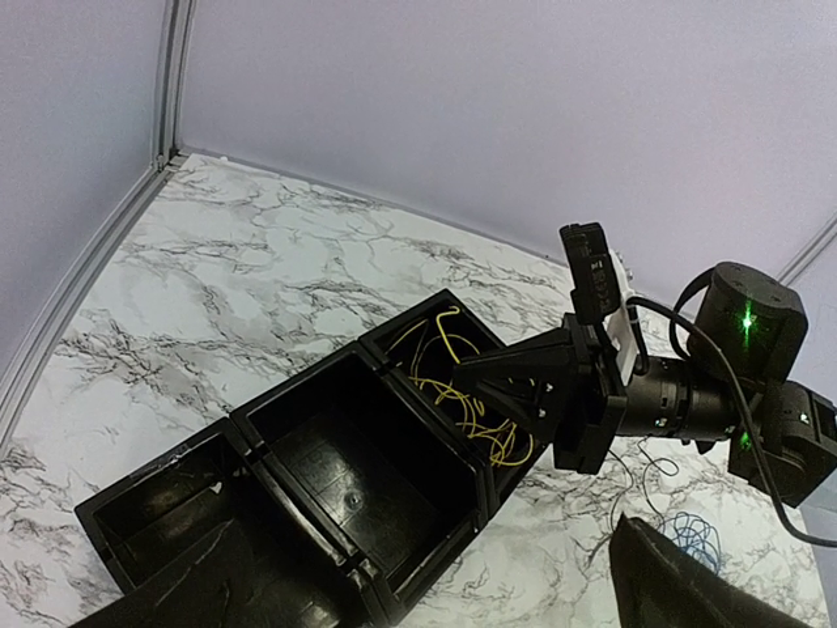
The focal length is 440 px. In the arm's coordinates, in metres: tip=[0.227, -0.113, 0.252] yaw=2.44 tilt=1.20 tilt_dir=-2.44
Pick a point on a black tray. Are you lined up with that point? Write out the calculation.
Black tray: pixel (437, 363)
Going straight down, the gripper lands at: (300, 610)
Gap right in the picture ≈ 0.108 m
Gap up in the picture ≈ 0.252 m
Picture right, in the arm's axes = (cos(yaw), sin(yaw)) = (cos(2.44), sin(2.44)) = (-0.764, 0.645)
Picture up, in the arm's axes = (-sin(yaw), cos(yaw)) = (-0.645, -0.764)
Move = gap right × picture right + gap up × picture up = 0.108 × (-0.764, 0.645) + 0.252 × (-0.645, -0.764) = (-0.245, -0.123) m
New position = tip + move = (0.227, -0.113) + (-0.245, -0.123) = (-0.018, -0.236) m
Distance to move = √((-0.245)² + (-0.123)²) = 0.274 m
Lined up (within 0.02 m)? 0.274 ≥ 0.02, so no
